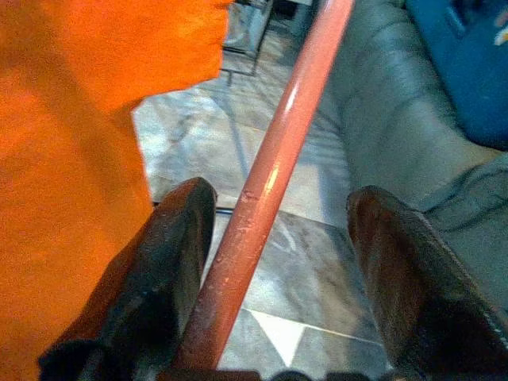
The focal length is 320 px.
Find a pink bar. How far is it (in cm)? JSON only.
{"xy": [230, 275], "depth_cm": 8.2}
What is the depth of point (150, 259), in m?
0.062
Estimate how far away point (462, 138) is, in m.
0.594
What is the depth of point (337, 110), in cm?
113.8
